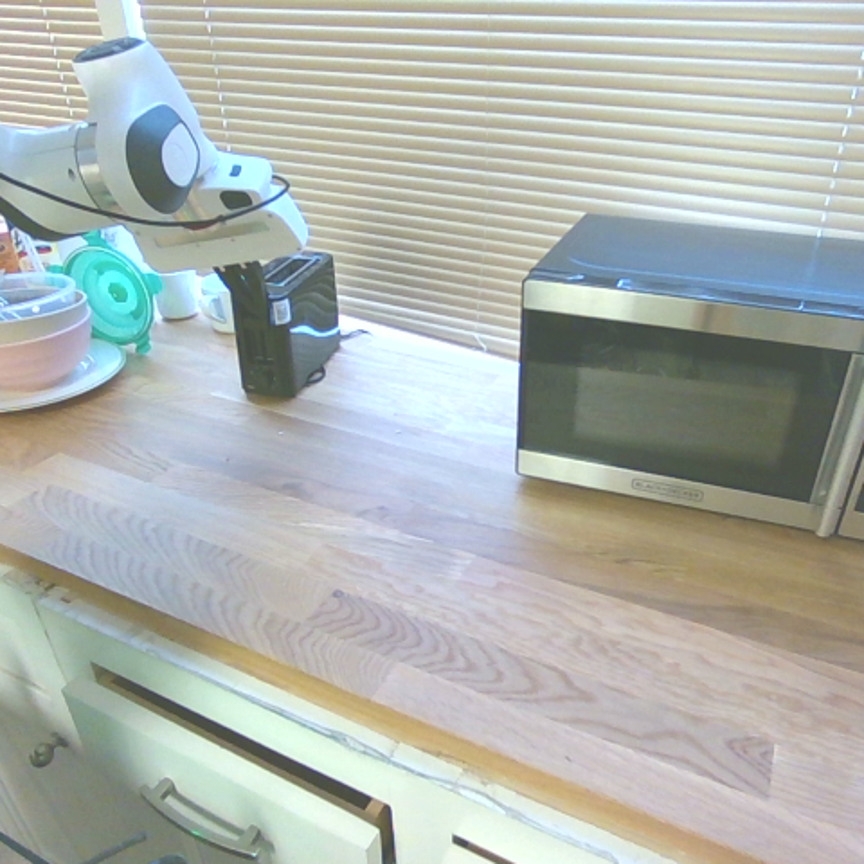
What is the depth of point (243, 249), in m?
0.830
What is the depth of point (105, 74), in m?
0.637
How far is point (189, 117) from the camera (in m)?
0.710
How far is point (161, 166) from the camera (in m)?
0.637
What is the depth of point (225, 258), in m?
0.841
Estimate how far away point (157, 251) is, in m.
0.832
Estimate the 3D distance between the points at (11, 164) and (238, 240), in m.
0.234
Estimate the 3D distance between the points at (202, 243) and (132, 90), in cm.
20.3
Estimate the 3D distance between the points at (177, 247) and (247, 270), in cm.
8.0
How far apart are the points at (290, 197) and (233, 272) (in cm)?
12.9
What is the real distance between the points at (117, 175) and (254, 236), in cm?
20.0
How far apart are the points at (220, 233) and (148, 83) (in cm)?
18.2
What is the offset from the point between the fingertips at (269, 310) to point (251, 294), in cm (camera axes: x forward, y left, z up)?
-3.8, 1.1, 1.4
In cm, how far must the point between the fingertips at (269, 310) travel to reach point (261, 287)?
5.1
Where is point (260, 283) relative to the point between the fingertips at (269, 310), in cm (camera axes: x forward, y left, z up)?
-5.2, -0.5, 2.4
